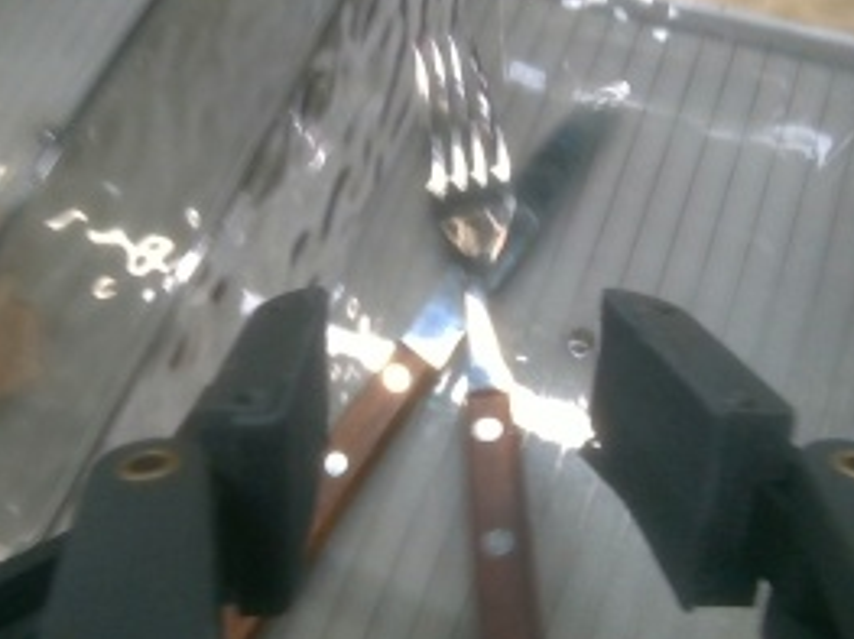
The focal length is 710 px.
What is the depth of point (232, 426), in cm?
7.3
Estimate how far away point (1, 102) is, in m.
0.26
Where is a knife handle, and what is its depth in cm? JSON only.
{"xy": [501, 543], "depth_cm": 17.1}
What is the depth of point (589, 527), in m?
0.18
